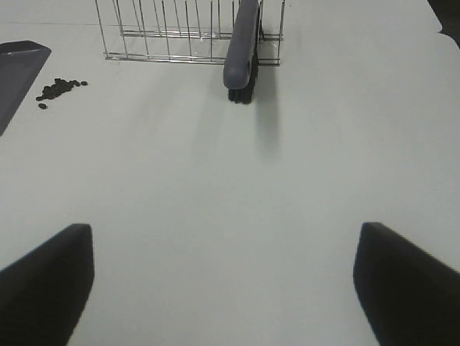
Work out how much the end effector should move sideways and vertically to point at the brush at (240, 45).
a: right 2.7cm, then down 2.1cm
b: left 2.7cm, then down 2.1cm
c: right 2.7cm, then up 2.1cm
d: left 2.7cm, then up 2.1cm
c
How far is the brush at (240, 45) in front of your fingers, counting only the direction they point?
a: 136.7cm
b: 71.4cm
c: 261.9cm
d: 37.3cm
d
